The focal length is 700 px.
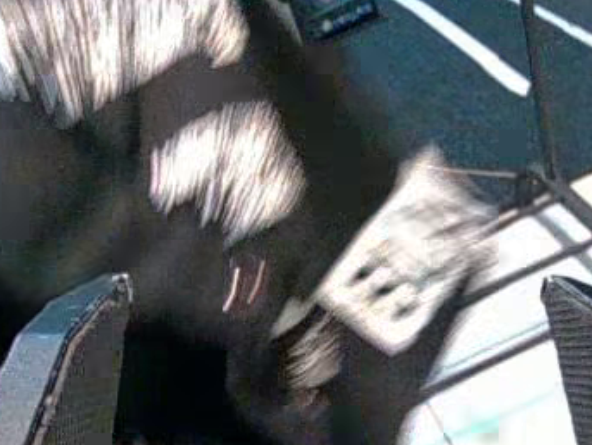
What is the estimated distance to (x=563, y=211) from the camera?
43.24 inches

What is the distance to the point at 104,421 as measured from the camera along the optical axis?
0.096 m

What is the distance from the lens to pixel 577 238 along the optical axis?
1050mm

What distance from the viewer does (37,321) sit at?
0.091 meters

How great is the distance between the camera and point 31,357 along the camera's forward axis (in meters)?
0.084

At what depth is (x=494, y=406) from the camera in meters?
0.923
